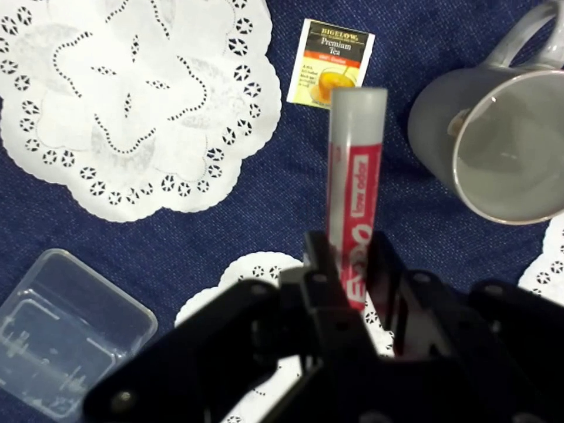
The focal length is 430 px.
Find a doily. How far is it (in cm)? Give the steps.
Position in the image: (133, 81)
Opposite edges: (2, 110), (279, 110)
Apparent span = 279 - 2 = 277 px
Actual span: about 23.1 cm
Depth = focal length * actual span / apparent span = 430 * 23.1 / 277 = 35.9 cm
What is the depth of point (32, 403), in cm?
39.3
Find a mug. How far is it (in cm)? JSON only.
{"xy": [514, 125], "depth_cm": 30.1}
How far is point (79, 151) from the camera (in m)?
0.37
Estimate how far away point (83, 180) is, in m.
0.38
